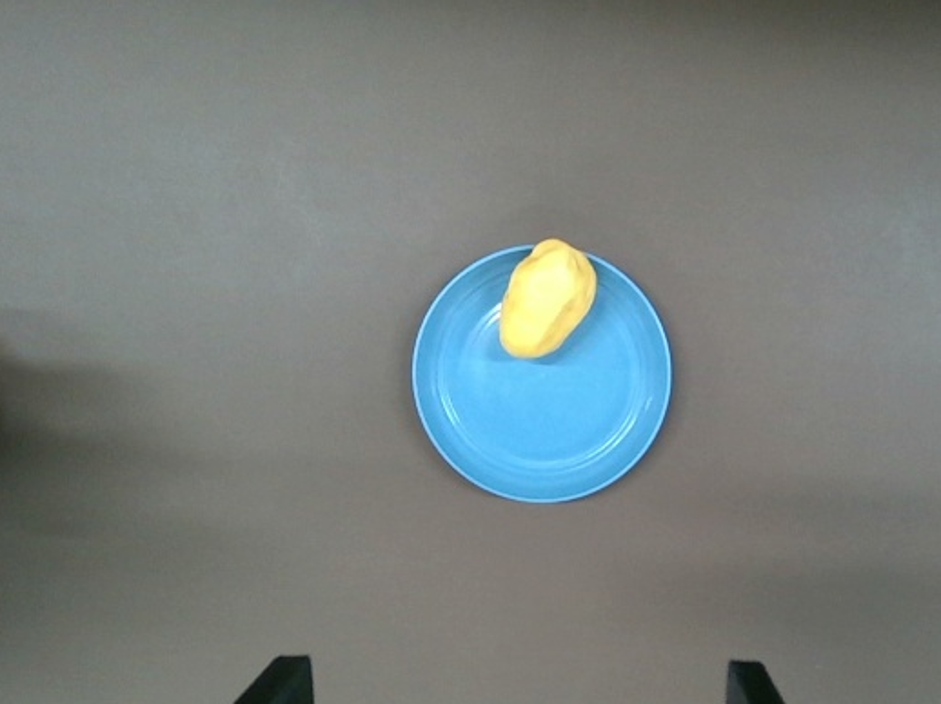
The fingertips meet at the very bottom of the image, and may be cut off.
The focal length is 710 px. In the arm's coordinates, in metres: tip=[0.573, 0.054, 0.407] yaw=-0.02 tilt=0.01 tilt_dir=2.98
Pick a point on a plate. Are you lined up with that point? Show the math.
Plate: pixel (551, 427)
Going straight down, the gripper lands at: (559, 437)
Gap right in the picture ≈ -0.006 m
Gap up in the picture ≈ 0.009 m
Picture right, in the arm's axes = (cos(yaw), sin(yaw)) = (cos(-0.02), sin(-0.02)) = (1.000, -0.020)
Picture up, in the arm's axes = (-sin(yaw), cos(yaw)) = (0.020, 1.000)
Move = gap right × picture right + gap up × picture up = -0.006 × (1.000, -0.020) + 0.009 × (0.020, 1.000) = (-0.006, 0.009) m
Goal = tip + move = (0.573, 0.054) + (-0.006, 0.009) = (0.567, 0.063) m
Distance to move = √((-0.006)² + 0.009²) = 0.011 m
Lined up (within 0.02 m)? 0.011 < 0.02, so yes
